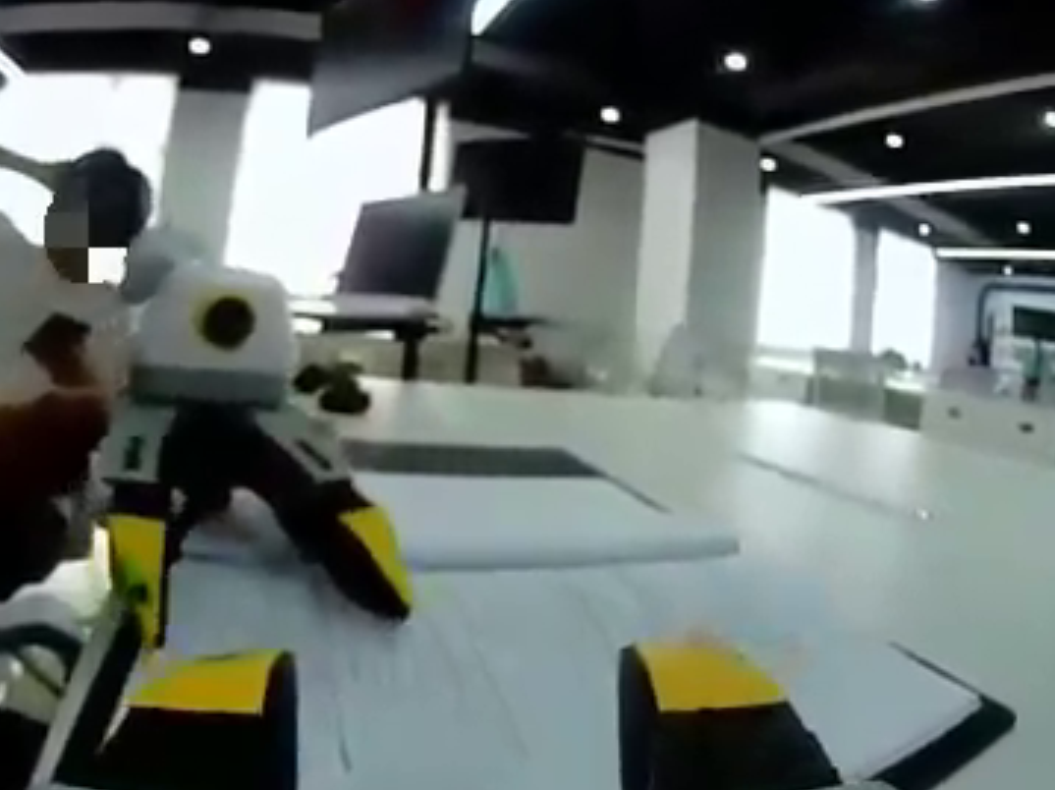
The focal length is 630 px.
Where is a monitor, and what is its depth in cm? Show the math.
Pixel: (523, 181)
Edges: (455, 181), (579, 181)
Size in the image = 579 - 455 = 124 px
Actual size ~ 48.1 cm
Depth = focal length * actual size / size in the image = 630 * 48.1 / 124 = 244.4 cm
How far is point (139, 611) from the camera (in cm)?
18.4
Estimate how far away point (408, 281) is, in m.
1.174
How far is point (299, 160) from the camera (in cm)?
462.2
